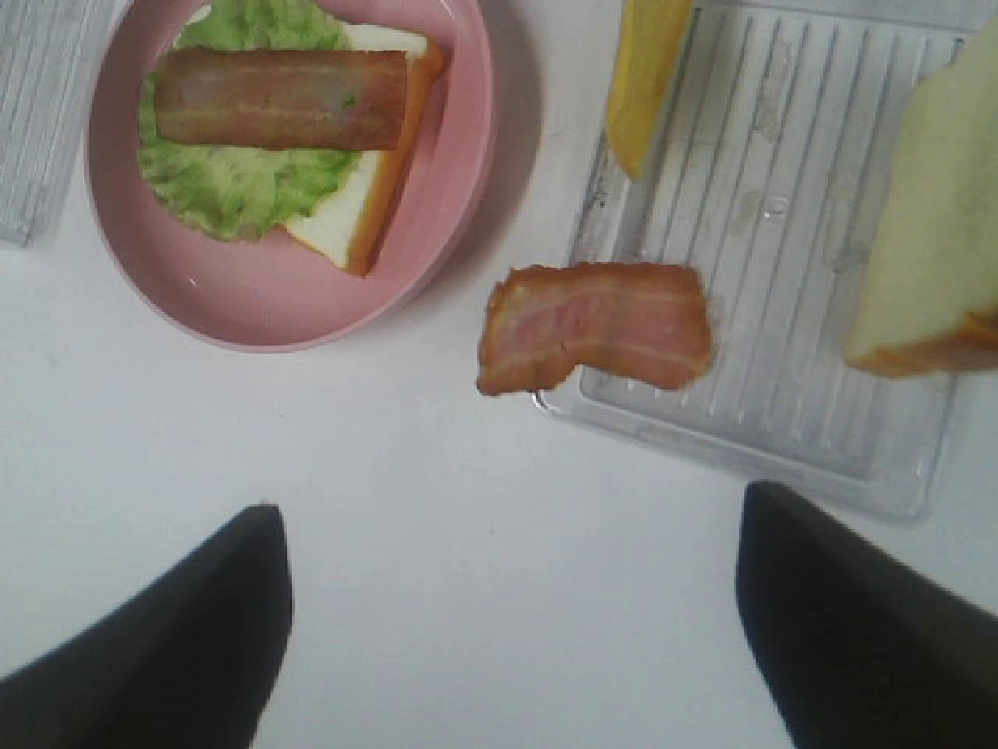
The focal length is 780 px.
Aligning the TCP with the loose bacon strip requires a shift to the right.
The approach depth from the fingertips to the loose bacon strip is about 19.0 centimetres.
